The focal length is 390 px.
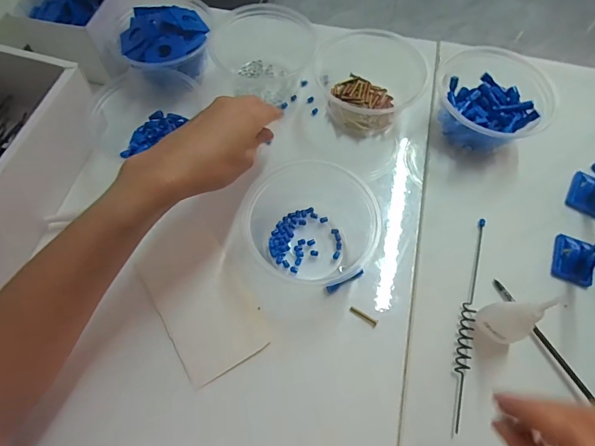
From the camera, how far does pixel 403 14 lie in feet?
5.09

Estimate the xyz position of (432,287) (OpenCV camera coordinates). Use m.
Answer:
(0.124, 0.059, 0.361)

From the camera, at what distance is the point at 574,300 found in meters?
0.36

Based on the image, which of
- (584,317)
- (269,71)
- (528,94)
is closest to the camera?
(584,317)

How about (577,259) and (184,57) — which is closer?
(577,259)

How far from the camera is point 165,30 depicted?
16.13 inches

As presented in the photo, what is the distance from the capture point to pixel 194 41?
1.343ft

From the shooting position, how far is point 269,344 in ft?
1.10

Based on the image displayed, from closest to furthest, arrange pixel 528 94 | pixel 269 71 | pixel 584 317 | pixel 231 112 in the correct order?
pixel 231 112 < pixel 584 317 < pixel 528 94 < pixel 269 71

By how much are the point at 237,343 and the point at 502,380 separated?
22.4 cm

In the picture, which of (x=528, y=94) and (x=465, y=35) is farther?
(x=465, y=35)

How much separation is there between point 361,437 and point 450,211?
8.88 inches

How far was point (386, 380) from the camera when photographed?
328 millimetres

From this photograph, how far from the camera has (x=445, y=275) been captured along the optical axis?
0.37 meters

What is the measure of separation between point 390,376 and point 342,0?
5.425ft

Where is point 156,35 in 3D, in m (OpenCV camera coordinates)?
(-0.151, -0.201, 0.409)

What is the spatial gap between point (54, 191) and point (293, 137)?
0.803 ft

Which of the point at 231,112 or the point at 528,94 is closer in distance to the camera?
the point at 231,112

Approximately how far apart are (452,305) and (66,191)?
0.39 metres

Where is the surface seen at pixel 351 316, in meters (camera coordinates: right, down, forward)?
(0.048, 0.084, 0.349)

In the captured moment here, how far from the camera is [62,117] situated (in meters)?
0.35

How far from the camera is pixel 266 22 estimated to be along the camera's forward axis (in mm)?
482

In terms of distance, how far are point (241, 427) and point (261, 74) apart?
0.37m
